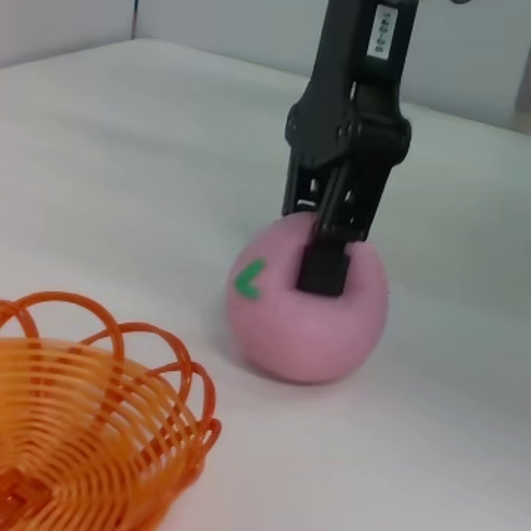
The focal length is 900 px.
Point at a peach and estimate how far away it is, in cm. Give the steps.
Location: (306, 332)
Opposite edges: (234, 264), (379, 340)
Span in the image = sqrt((379 - 234)**2 + (340 - 264)**2) = 164 px
Real span ~ 6.9 cm
Depth = focal length * real span / span in the image = 900 * 6.9 / 164 = 37.9 cm
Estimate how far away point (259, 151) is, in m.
0.655
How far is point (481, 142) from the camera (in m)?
0.774
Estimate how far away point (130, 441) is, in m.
0.303
